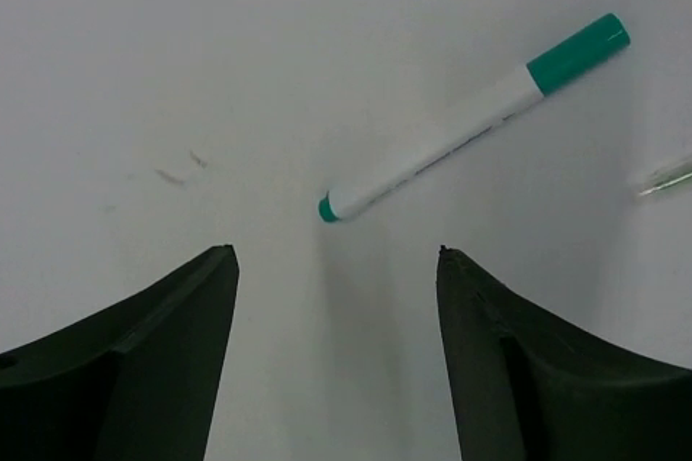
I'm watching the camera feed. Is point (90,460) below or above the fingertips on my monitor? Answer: below
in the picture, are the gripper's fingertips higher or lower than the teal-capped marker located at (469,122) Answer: lower
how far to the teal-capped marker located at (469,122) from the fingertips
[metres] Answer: roughly 0.080m
